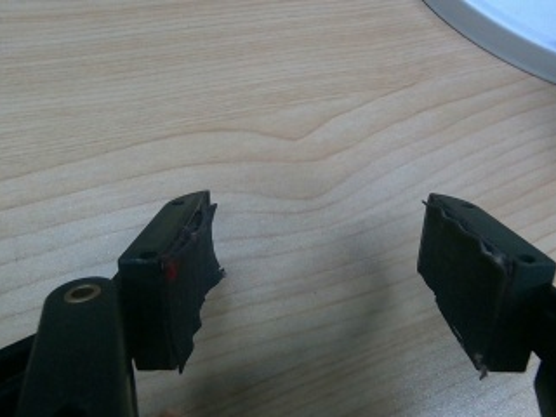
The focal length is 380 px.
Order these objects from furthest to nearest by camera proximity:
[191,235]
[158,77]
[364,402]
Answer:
[158,77]
[364,402]
[191,235]

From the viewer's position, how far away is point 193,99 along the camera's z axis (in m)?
0.14

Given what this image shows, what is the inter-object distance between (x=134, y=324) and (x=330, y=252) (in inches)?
2.58

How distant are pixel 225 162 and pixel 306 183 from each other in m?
0.03

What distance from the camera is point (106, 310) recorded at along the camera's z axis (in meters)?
0.06

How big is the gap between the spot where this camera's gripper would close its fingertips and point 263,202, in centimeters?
2.2

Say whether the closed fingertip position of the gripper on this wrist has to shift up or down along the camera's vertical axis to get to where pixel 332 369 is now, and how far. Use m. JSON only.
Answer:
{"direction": "down", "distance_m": 0.036}

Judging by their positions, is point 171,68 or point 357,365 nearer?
point 357,365

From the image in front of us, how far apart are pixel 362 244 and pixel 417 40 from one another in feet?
0.34

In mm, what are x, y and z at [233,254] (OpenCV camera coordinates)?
(-14, 14, 117)

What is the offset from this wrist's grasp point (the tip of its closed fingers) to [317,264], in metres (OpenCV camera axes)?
(0.001, 0.010, 0.003)

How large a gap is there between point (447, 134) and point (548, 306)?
0.09 meters

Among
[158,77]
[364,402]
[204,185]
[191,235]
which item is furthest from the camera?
[158,77]

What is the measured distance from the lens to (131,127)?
13.7cm

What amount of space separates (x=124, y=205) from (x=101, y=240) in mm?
13

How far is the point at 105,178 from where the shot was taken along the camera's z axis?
127 mm

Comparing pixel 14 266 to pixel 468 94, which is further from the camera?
pixel 468 94

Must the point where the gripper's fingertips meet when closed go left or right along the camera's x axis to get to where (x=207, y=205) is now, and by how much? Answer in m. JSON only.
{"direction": "left", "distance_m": 0.029}

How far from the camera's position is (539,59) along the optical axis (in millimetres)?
156

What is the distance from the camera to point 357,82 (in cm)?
15.4

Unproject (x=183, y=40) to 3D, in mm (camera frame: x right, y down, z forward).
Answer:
(-40, -71, 160)

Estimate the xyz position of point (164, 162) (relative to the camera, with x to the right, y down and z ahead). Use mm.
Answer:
(-39, -16, 131)

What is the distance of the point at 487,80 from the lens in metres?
0.16

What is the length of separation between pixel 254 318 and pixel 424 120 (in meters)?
0.10

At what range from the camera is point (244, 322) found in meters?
0.11

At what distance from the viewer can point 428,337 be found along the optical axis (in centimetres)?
10.8
